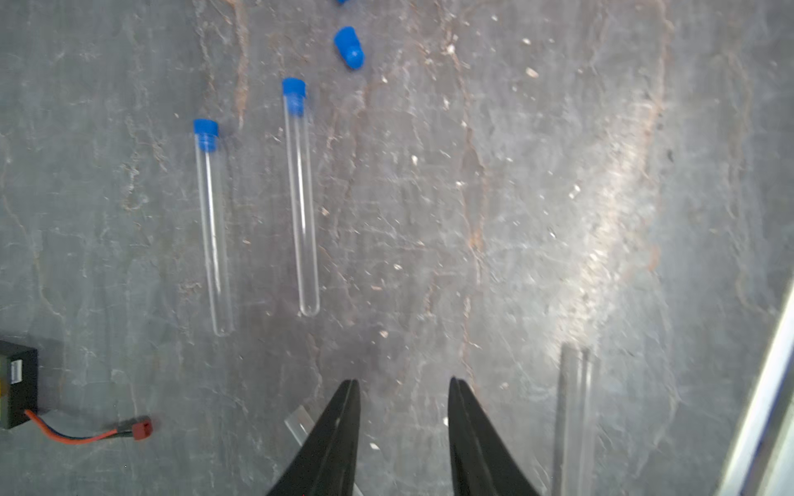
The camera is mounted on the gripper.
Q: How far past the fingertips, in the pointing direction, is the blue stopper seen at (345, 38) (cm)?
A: 16.4
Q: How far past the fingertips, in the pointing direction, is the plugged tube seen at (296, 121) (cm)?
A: 16.3
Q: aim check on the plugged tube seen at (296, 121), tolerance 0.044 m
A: nope
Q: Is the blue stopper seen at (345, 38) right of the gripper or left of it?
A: left
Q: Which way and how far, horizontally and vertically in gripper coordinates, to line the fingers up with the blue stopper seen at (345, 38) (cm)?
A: left 3.8 / up 11.8
